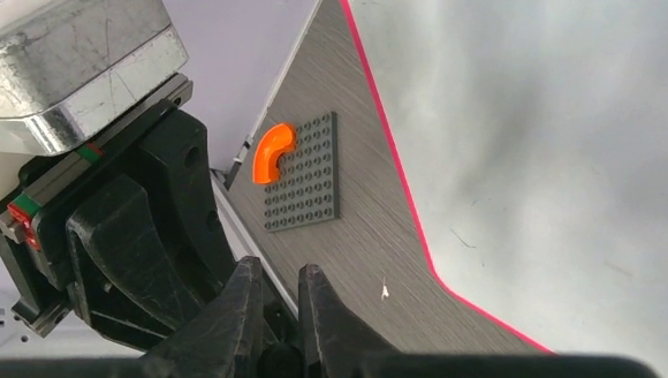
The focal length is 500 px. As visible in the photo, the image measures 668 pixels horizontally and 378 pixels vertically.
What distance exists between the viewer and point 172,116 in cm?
15.8

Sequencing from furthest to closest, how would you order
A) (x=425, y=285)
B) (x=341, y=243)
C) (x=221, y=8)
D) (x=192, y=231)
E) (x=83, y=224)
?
(x=221, y=8) → (x=341, y=243) → (x=425, y=285) → (x=192, y=231) → (x=83, y=224)

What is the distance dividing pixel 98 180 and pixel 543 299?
27.8 cm

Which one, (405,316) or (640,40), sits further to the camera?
(405,316)

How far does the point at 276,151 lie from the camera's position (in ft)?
2.067

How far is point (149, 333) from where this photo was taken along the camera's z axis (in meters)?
0.195

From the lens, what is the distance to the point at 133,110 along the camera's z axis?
155mm

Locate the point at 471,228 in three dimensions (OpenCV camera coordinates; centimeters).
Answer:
(8.8, 2.6, 33.0)

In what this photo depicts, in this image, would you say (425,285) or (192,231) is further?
(425,285)

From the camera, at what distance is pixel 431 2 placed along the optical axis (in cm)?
23.3

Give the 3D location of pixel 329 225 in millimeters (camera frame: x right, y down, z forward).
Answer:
(-6, 42, 573)

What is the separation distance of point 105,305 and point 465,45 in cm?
19.0

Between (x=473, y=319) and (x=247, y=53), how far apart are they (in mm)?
491

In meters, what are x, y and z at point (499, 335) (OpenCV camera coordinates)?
(0.133, 0.120, 0.410)

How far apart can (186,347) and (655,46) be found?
0.574 ft

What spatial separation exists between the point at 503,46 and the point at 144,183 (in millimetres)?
157

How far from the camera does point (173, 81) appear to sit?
6.76 inches

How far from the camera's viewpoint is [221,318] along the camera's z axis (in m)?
0.095

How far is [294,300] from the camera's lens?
0.599 meters

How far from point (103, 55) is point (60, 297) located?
12.6 centimetres

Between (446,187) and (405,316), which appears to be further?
(405,316)

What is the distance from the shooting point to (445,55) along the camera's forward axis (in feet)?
0.813

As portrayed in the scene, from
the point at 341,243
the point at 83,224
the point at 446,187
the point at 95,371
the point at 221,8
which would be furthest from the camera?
the point at 221,8
